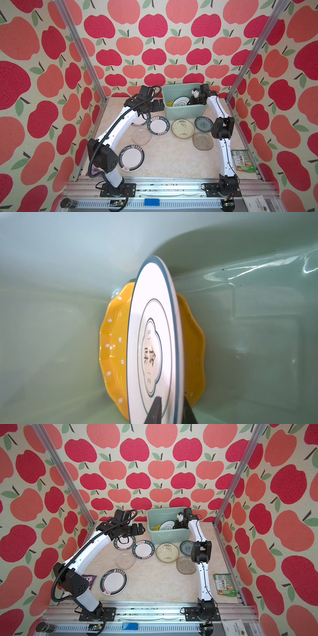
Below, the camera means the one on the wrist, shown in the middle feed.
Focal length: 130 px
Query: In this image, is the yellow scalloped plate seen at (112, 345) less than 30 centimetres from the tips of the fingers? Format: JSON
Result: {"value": true}
